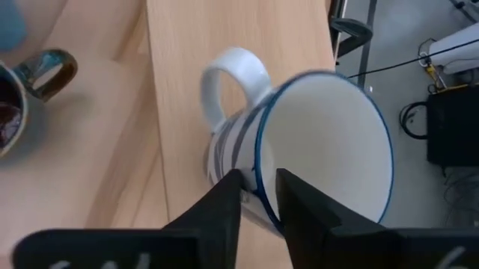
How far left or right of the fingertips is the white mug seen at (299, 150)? 2.8 centimetres right.
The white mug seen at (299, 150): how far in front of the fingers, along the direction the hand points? 4.3 centimetres.
